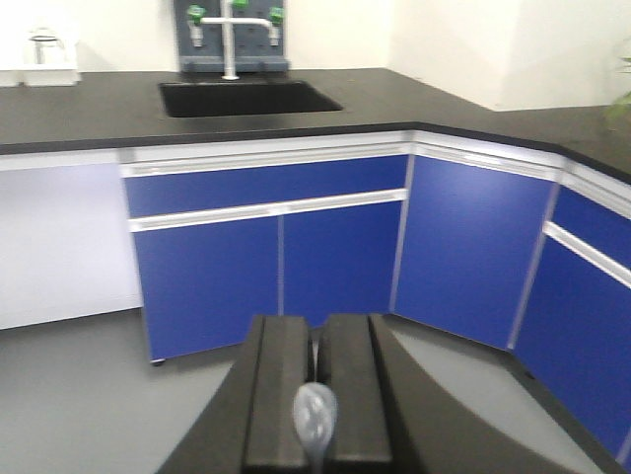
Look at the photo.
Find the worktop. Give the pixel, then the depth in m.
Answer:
<90, 110>, 1.32 m
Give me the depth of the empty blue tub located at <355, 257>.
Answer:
No empty blue tub in view
